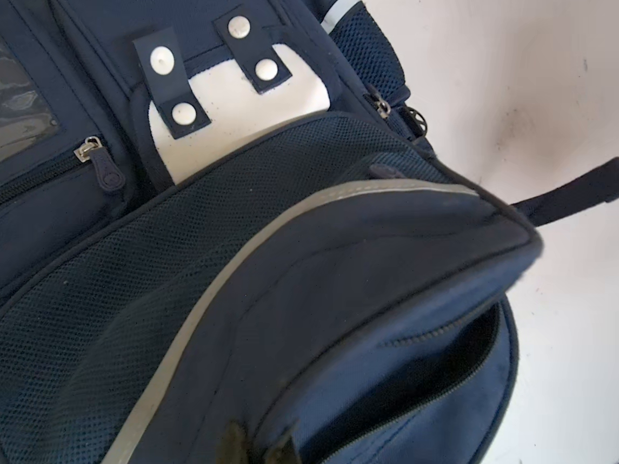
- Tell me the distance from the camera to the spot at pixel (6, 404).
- 12.6 centimeters
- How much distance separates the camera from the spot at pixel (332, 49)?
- 21.9 centimeters
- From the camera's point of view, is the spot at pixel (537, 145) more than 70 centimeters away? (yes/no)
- no
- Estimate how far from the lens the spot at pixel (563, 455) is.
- 34.4 centimeters
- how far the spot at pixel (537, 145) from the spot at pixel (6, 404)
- 44.2 centimeters
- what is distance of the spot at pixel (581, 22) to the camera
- 42.0 centimeters
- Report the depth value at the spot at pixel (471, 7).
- 38.0 centimeters
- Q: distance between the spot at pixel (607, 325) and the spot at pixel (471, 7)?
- 30.8 centimeters
